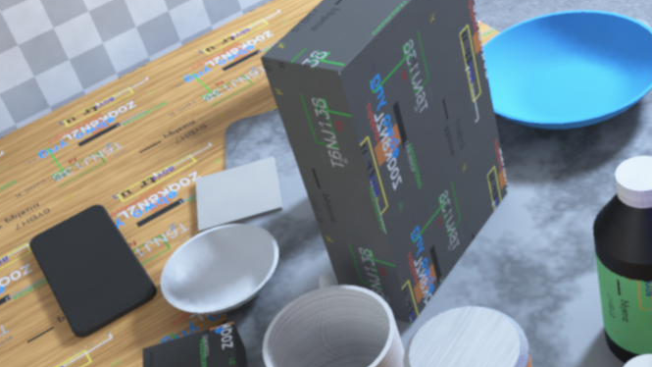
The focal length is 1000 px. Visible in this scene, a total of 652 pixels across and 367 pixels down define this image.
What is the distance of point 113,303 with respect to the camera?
793 millimetres

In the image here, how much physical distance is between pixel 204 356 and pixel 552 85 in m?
0.389

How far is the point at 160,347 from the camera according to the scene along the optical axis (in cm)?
70.9

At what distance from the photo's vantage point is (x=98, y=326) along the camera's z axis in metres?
0.782

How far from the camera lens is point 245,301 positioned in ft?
2.438

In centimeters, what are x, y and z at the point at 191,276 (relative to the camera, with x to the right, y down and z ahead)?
(-10.5, 7.3, 79.6)

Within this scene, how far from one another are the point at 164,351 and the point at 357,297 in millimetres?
153

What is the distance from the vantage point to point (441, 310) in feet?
2.328

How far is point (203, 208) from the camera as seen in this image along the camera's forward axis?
860 millimetres

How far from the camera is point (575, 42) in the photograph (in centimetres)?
89.5

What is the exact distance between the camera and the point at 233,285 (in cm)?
77.8

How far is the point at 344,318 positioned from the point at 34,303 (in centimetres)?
30.2

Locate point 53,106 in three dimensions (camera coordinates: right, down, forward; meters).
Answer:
(-0.300, -0.085, 1.117)

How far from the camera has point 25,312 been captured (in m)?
0.824

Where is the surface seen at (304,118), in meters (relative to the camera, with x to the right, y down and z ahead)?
(-0.013, -0.040, 0.620)

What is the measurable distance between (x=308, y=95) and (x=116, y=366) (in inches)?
11.00

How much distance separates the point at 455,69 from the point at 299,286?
208 mm
